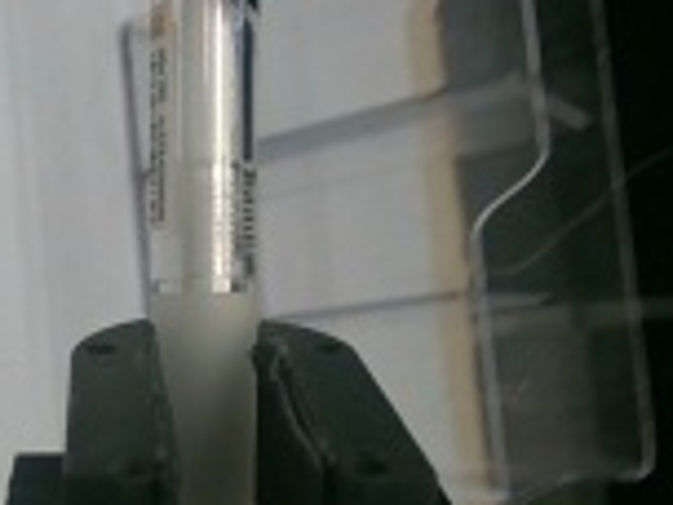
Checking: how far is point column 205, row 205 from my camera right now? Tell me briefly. Point column 205, row 205 has a depth from the camera of 85 millimeters.
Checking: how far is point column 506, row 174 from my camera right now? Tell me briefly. Point column 506, row 174 has a depth from the camera of 199 millimeters.
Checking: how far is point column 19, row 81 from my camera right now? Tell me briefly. Point column 19, row 81 has a depth from the camera of 214 millimeters.
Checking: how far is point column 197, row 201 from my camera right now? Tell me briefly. Point column 197, row 201 has a depth from the camera of 85 millimeters.
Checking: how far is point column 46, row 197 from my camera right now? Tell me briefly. Point column 46, row 197 has a depth from the camera of 214 millimeters.
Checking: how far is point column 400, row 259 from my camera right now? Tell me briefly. Point column 400, row 259 has a depth from the camera of 208 millimeters.
